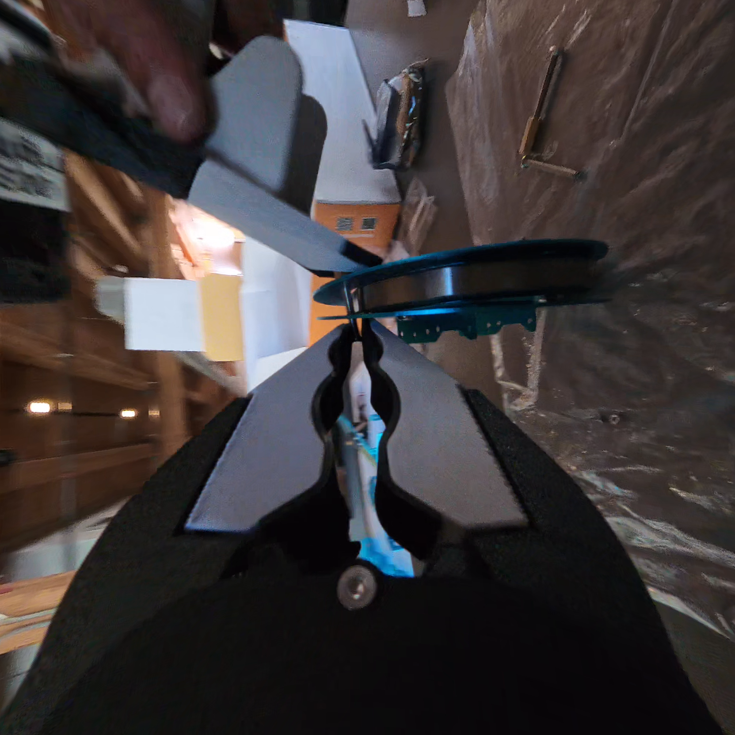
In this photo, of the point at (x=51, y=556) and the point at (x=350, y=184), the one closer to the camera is the point at (x=350, y=184).
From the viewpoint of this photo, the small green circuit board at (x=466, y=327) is 0.141 metres away.
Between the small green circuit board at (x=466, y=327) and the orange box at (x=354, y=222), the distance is 0.249 metres.
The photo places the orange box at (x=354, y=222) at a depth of 0.348 metres.
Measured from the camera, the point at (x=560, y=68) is 0.160 metres away.
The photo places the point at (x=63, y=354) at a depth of 3.734 metres.
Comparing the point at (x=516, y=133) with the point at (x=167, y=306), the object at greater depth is the point at (x=167, y=306).
